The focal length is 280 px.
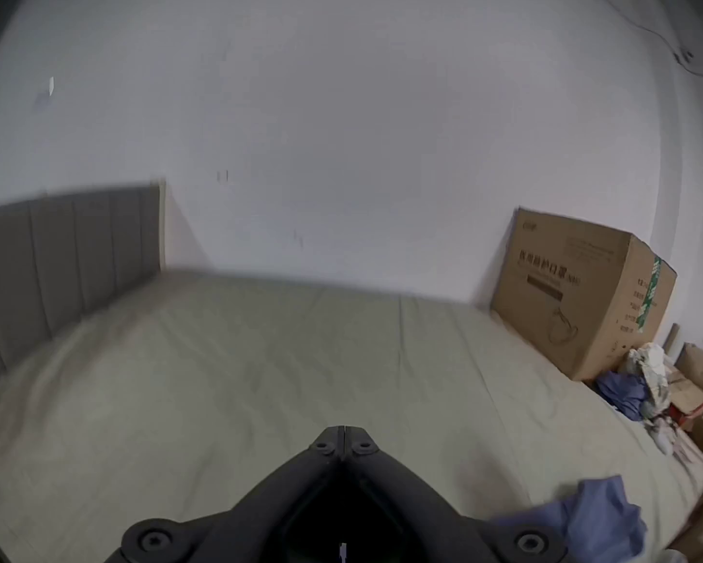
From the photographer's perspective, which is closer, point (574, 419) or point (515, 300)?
point (574, 419)

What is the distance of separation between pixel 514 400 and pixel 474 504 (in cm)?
32.7

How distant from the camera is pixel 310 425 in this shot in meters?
0.39

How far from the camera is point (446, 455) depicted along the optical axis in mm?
363

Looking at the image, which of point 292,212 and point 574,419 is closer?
point 574,419

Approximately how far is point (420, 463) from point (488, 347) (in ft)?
1.81

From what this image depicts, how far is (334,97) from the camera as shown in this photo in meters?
0.92

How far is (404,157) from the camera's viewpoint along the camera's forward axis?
1.01 m

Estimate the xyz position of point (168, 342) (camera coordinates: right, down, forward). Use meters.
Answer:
(-0.408, 0.127, 0.512)

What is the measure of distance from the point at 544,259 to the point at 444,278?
1.465 feet

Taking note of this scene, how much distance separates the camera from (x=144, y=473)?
0.22m

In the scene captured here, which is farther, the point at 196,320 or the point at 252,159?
the point at 252,159

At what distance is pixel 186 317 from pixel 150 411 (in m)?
0.35

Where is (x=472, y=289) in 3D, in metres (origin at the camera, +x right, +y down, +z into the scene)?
(0.567, 0.029, 1.208)

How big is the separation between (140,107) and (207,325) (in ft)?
3.53

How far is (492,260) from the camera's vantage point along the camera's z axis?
1.17 metres

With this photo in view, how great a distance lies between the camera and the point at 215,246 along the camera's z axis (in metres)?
1.05

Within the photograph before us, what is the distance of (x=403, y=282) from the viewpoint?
1.17m

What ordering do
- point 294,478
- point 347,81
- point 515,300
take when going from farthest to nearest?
point 515,300
point 347,81
point 294,478

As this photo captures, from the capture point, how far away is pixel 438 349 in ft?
2.34

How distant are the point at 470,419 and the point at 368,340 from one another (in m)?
0.33

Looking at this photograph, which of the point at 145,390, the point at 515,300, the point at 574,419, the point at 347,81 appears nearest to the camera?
the point at 145,390

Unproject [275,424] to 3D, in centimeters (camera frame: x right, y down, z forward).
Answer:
(-11.8, 22.0, 37.4)
